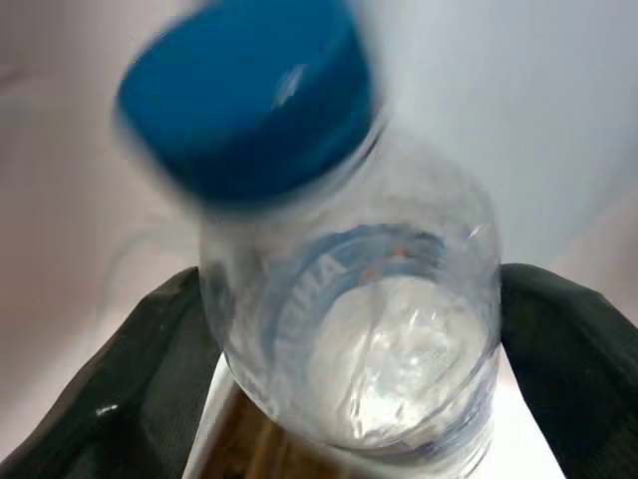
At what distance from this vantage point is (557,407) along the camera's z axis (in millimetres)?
74

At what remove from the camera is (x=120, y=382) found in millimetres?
60

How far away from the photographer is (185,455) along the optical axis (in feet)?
0.257

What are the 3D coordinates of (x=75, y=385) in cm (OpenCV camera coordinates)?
(-3.7, 2.2, 6.0)

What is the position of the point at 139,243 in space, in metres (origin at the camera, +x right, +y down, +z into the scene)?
(-0.111, 0.003, 0.245)

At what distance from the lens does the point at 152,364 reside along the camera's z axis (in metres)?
0.063

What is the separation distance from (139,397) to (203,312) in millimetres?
25

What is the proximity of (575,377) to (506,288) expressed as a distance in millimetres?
24

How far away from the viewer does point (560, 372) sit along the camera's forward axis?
73 millimetres

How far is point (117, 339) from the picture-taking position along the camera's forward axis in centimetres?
6.6

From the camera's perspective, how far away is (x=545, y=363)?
77 mm

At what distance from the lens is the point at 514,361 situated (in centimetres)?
8.9

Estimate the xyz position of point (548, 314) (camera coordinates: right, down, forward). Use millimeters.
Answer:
(42, 14, 76)

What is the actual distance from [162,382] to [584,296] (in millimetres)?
75

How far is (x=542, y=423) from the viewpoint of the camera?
0.079 meters
